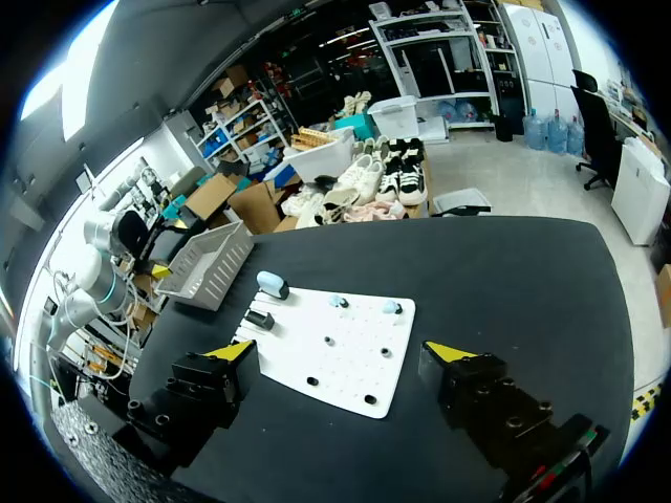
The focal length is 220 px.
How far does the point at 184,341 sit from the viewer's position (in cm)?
43.4

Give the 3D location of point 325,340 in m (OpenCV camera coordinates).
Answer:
(-0.020, 0.103, 0.282)

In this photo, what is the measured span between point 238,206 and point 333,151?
982mm

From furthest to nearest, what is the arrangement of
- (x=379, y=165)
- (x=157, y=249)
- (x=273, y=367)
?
(x=157, y=249) → (x=379, y=165) → (x=273, y=367)

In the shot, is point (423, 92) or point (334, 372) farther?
point (423, 92)

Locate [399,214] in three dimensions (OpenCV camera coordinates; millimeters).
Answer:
(197, -161, 699)

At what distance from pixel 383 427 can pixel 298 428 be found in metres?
0.111

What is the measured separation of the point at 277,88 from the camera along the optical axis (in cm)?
248.0

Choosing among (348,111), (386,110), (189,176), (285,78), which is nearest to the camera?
(386,110)

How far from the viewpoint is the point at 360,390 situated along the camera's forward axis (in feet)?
0.749

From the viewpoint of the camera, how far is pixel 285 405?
0.254 metres

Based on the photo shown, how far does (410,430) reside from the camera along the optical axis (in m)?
0.181

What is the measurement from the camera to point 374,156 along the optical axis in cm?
107.4

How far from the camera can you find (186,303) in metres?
0.527

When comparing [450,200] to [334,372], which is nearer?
[334,372]

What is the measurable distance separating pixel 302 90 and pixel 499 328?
412.5 cm

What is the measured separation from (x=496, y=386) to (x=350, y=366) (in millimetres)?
222

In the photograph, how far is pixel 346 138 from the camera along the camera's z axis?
3.635 feet

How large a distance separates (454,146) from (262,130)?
298.2 cm

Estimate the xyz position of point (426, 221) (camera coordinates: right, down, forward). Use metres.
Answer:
(0.157, -0.076, 0.379)

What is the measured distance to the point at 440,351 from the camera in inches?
3.27

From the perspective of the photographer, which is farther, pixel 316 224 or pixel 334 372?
pixel 316 224

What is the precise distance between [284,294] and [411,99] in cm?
144.9
